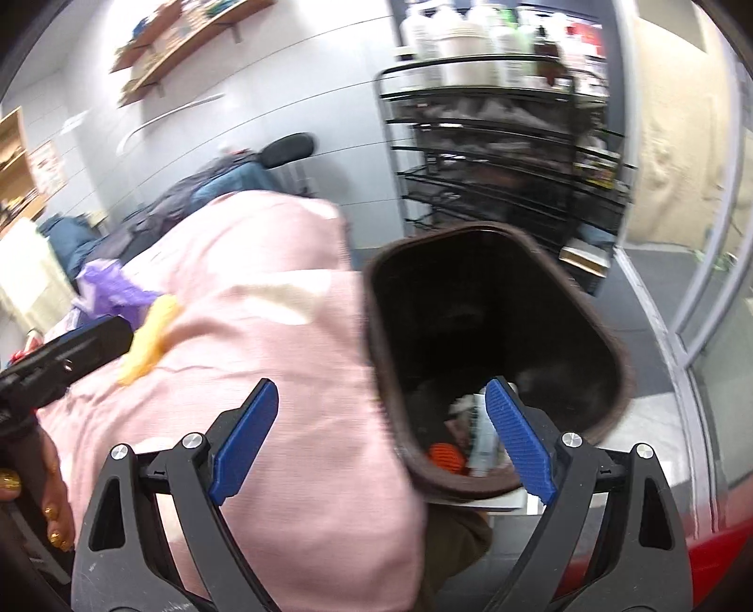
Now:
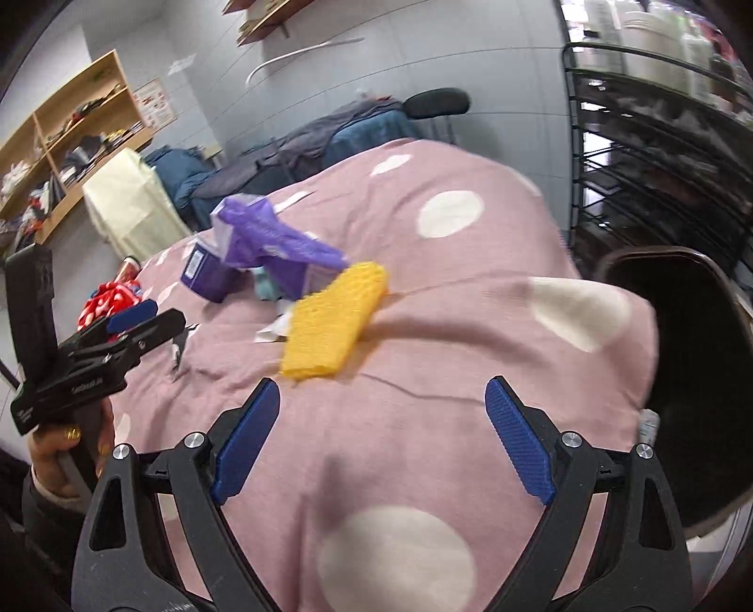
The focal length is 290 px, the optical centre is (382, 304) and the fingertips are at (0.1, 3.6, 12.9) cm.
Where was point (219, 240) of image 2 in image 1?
[86, 298]
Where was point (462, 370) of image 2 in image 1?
[200, 350]
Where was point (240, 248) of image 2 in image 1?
[101, 302]
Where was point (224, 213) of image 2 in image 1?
[86, 276]
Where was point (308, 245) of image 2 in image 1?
[137, 292]
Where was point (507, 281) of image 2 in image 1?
[229, 286]
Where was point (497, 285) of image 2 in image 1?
[224, 290]
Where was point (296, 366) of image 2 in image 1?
[127, 374]
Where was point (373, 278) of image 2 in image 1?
[164, 305]
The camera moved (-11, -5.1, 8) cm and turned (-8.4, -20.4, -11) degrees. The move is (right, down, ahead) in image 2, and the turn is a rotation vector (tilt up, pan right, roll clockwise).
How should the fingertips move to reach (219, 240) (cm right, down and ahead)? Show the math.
Same point in image 1: (86, 298)
Lens distortion: too large to triangulate
Estimated depth ≈ 25.8 cm
Right of the camera ≈ -16.7 cm
Down from the camera ≈ -6.5 cm
From the fingertips = (right, down, depth) − fingertips = (-16.7, -6.5, 25.8) − (0.1, 3.6, 12.9) = (-16.8, -10.1, 12.9) cm
Between the fingers? no
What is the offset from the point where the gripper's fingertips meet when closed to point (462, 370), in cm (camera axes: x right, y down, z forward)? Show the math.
Same point in image 1: (200, 350)
Lens distortion: too large to triangulate
Estimated depth ≈ 14.6 cm
Right of the camera ≈ 4.2 cm
Down from the camera ≈ 3.5 cm
From the fingertips = (right, down, depth) − fingertips = (4.2, 3.5, 14.6) − (0.1, 3.6, 12.9) = (4.1, -0.1, 1.7) cm
Between the fingers? no
